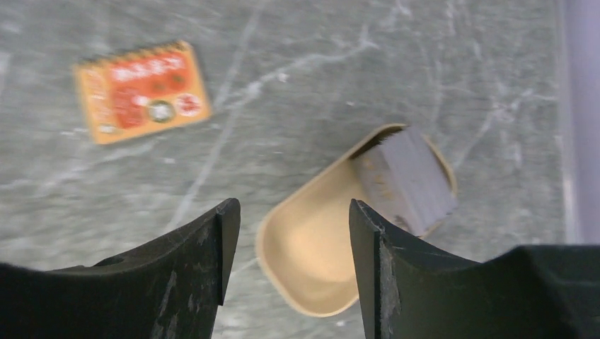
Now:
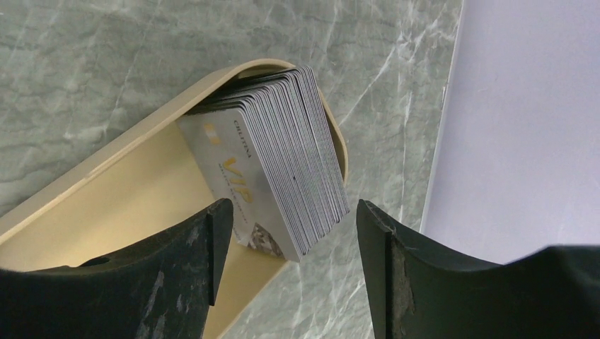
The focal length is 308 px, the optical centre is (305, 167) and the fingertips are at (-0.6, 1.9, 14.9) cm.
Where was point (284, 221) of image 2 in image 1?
[410, 205]
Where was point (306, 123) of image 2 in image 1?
[417, 152]
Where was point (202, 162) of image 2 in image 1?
[363, 184]
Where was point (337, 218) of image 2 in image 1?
[448, 210]
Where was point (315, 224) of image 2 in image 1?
[432, 211]
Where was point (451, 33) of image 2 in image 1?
[550, 95]
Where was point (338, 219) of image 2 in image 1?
[449, 211]
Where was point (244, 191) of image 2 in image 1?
[387, 193]
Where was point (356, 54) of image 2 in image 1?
[459, 121]
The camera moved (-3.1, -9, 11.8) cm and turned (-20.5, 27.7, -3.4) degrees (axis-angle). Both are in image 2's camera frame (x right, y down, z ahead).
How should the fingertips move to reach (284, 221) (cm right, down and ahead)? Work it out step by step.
In image 1: (410, 205)
Lens distortion: small
Corrected for the turn = (410, 205) rotated by (20.5, -27.7, 3.4) degrees = (257, 93)
Shift in y = 93 - 221 = -128 px
Pixels from centre = 93 - 167 = -74 px
Depth = (focal length * move down - pixels from centre * move ahead) / shift = (308 * (-9) - (-74) * 11.8) / (-128) = (-2772 - (-873.2)) / (-128) = -1898.8 / (-128) = 14.8 cm
Right of the camera = (x - centre x) * depth / focal length = (284 - 305) * 14.8 / 308 = -1.0 cm
Down from the camera = (y - centre y) * depth / focal length = (221 - 167) * 14.8 / 308 = 2.6 cm
From the fingertips = (right, down, depth) - fingertips = (-1.0, 2.6, 14.8) - (-0.6, 1.9, 14.9) = (-0.4, 0.7, -0.1) cm
Would the fingertips close on that exact spot? yes
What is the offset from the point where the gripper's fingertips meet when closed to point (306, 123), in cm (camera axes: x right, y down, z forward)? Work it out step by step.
In image 1: (417, 152)
Lens distortion: small
Corrected for the turn = (417, 152) rotated by (20.5, -27.7, 3.4) degrees = (269, 39)
Shift in y = 39 - 123 = -84 px
Pixels from centre = 39 - 167 = -128 px
Depth = (focal length * move down - pixels from centre * move ahead) / shift = (308 * (-9) - (-128) * 11.8) / (-84) = (-2772 - (-1510.4)) / (-84) = -1261.6 / (-84) = 15.0 cm
Right of the camera = (x - centre x) * depth / focal length = (306 - 305) * 15.0 / 308 = 0.0 cm
Down from the camera = (y - centre y) * depth / focal length = (123 - 167) * 15.0 / 308 = -2.1 cm
From the fingertips = (right, down, depth) - fingertips = (0.0, -2.1, 15.0) - (-0.6, 1.9, 14.9) = (0.6, -4.0, 0.1) cm
Would the fingertips close on that exact spot? no
